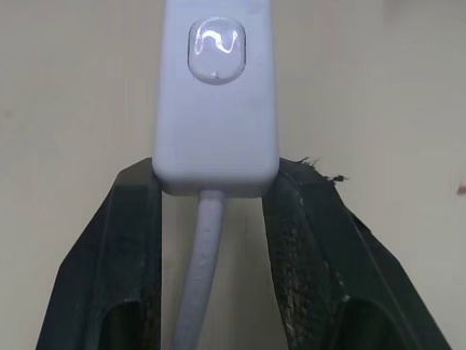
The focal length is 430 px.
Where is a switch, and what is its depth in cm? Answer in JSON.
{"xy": [215, 81], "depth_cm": 8.5}
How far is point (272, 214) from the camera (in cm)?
8.6
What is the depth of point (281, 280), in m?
0.081
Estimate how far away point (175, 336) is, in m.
0.078
